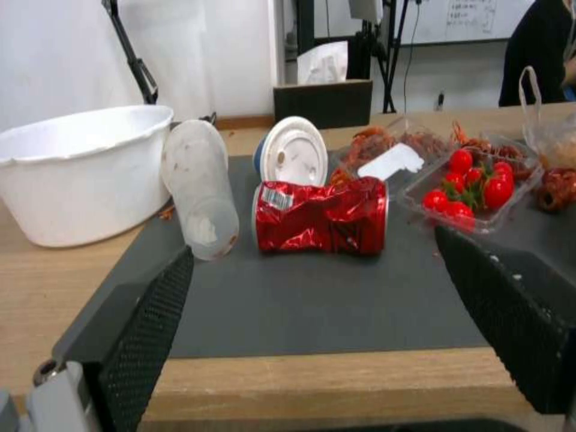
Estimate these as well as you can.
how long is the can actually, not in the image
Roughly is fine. I make the can about 13 cm.
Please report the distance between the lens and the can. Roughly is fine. Estimated at 30 cm.
